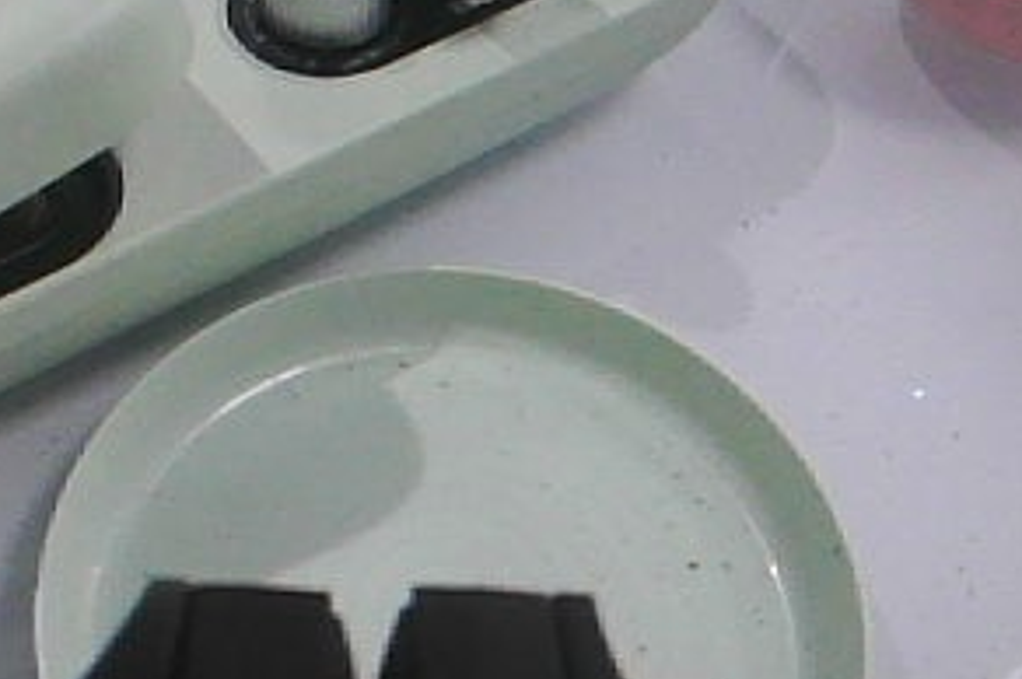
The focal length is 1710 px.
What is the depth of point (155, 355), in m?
0.442
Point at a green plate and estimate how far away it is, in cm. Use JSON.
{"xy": [365, 435], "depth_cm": 42.5}
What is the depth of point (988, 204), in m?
0.488
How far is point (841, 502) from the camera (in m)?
0.425
